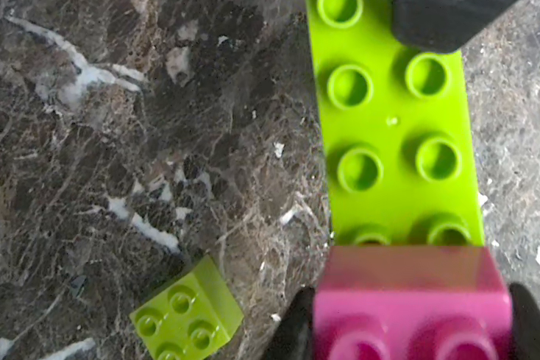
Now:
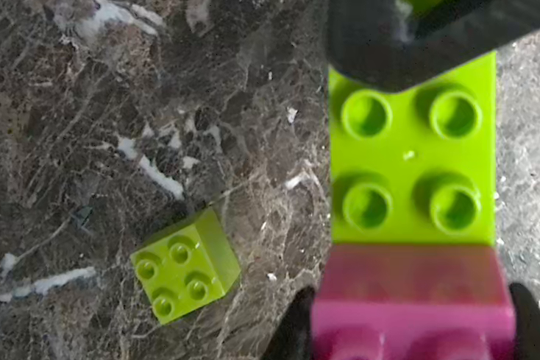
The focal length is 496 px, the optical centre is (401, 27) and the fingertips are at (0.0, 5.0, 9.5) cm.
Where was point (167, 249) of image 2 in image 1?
[168, 301]
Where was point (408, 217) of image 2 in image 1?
[398, 175]
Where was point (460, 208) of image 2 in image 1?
[444, 161]
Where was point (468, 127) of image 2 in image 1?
[440, 86]
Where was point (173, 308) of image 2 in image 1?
out of view
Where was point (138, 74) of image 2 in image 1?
[124, 132]
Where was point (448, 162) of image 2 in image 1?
[428, 119]
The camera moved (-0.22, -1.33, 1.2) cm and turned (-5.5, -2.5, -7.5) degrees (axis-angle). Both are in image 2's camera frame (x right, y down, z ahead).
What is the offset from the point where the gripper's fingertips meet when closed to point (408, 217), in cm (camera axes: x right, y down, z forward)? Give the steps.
In image 1: (398, 175)
Lens distortion: small
Without the rotation = (398, 175) rotated by (5.5, 2.5, 7.5) degrees = (404, 124)
Disparity in y = 124 − 217 = -93 px
Pixels from centre = 124 − 27 = 97 px
Depth = (focal length × move down − pixels from centre × move ahead) / disparity = (496 × (-1.33) − 97 × 1.2) / (-93) = (-659.68 − 116.4) / (-93) = -776.08 / (-93) = 8.3 cm
Right of the camera ≈ 0.1 cm
Down from the camera ≈ 3.0 cm
Offset = (right, down, depth) − fingertips = (0.1, 3.0, 8.3) − (0.0, 5.0, 9.5) = (0.1, -2.0, -1.2) cm
Between the fingers? no
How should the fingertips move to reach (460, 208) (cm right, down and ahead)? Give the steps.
In image 1: (444, 161)
Lens distortion: small
Without the rotation = (444, 161) rotated by (5.5, 2.5, 7.5) degrees = (450, 117)
Disparity in y = 117 − 208 = -91 px
Pixels from centre = 117 − 27 = 90 px
Depth = (focal length × move down − pixels from centre × move ahead) / disparity = (496 × (-1.33) − 90 × 1.2) / (-91) = (-659.68 − 108) / (-91) = -767.68 / (-91) = 8.4 cm
Right of the camera ≈ 1.0 cm
Down from the camera ≈ 2.9 cm
Offset = (right, down, depth) − fingertips = (1.0, 2.9, 8.4) − (0.0, 5.0, 9.5) = (1.0, -2.1, -1.1) cm
Between the fingers? no
